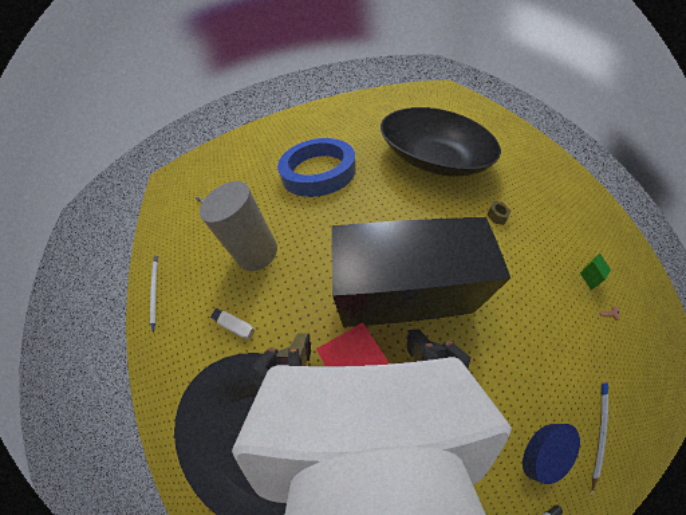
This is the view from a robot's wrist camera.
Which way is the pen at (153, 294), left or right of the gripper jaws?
left

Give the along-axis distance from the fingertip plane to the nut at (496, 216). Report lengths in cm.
about 7.8cm

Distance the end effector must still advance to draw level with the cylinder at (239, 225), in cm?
about 2.5cm

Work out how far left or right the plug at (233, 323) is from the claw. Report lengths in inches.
left by 4.5in

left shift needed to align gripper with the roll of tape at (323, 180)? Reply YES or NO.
YES

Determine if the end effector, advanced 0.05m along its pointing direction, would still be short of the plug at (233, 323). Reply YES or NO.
NO

